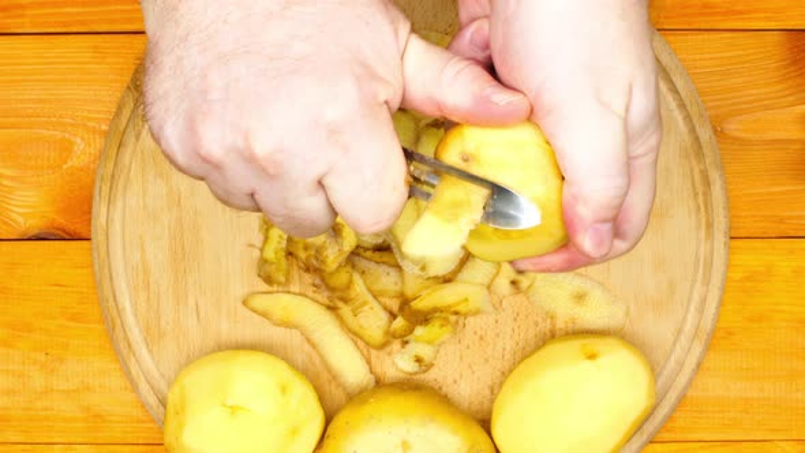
Prompt: please estimate depth for the potato peel seen at (317, 336)
A rough figure will do. Write numbers in words.
Response: seventy-three centimetres

Prompt: What depth would a depth sensor at the camera report for the raw yellow potato seen at (517, 173)? A rough figure will do. Write numbers in words.
Response: sixty centimetres

Prompt: is pixel (450, 322) closer than 100 centimetres to the camera
Response: yes

Prompt: Report the depth value at pixel (347, 326). A rough figure will do. Write numbers in words.
Response: seventy-three centimetres

Prompt: In three-dimensional space, how far apart are the potato peel seen at (317, 336) and pixel (601, 281)? A rough figure will do. Write numbers in words.
Response: sixteen centimetres

Prompt: Next, the distance between the raw yellow potato seen at (517, 173) and pixel (88, 349). A rough figure will do. Write numbers in words.
Response: thirty centimetres

